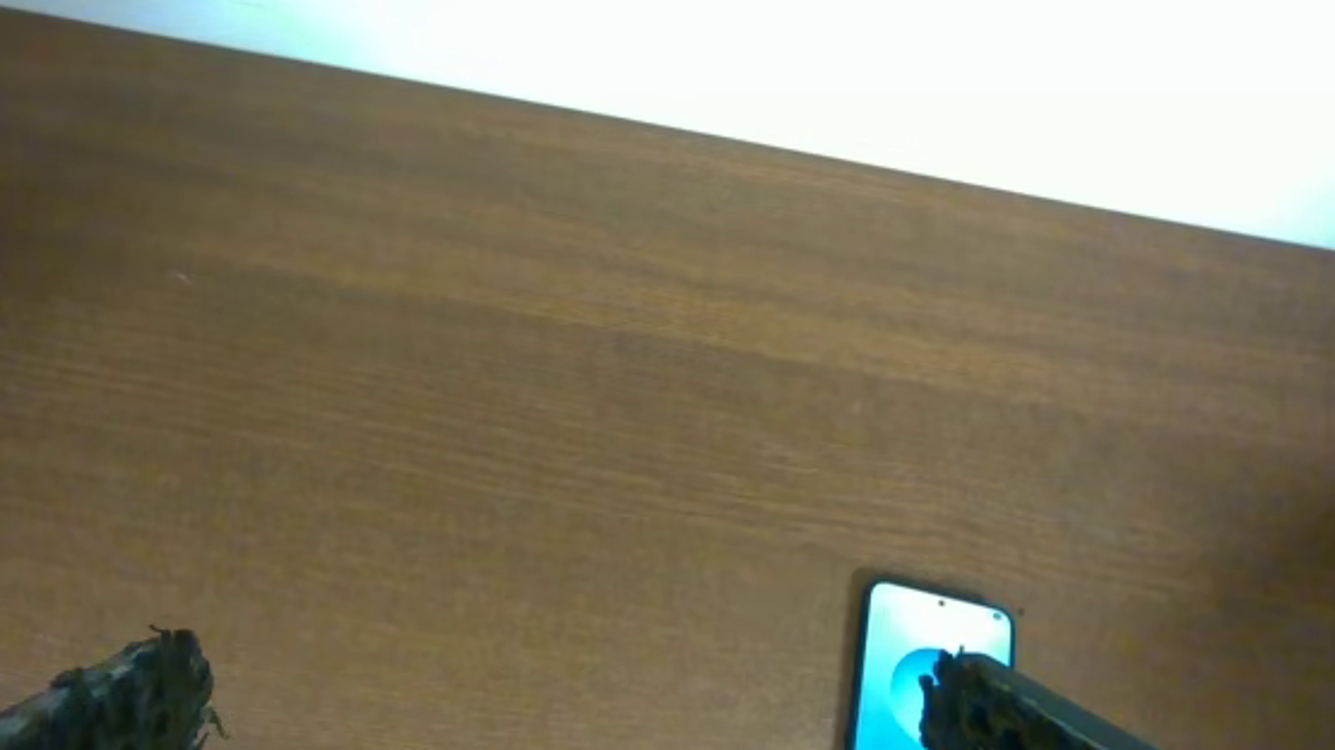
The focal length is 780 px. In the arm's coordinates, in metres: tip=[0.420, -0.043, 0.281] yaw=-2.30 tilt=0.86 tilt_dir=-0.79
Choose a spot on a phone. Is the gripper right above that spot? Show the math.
Phone: pixel (922, 623)
Where the gripper would land: (531, 725)
Offset right in the picture ≈ 0.191 m
Offset up in the picture ≈ 0.049 m
Picture right, in the arm's axes = (cos(yaw), sin(yaw)) = (cos(-2.30), sin(-2.30)) = (-0.666, -0.746)
Picture up, in the arm's axes = (-sin(yaw), cos(yaw)) = (0.746, -0.666)
Move = offset right * picture right + offset up * picture up = 0.191 * (-0.666, -0.746) + 0.049 * (0.746, -0.666) = (-0.091, -0.175) m
New position = tip + move = (0.420, -0.043) + (-0.091, -0.175) = (0.329, -0.218) m
Length of the move = sqrt((-0.091)^2 + (-0.175)^2) = 0.197 m
Lined up (within 0.02 m)? 0.197 >= 0.02, so no
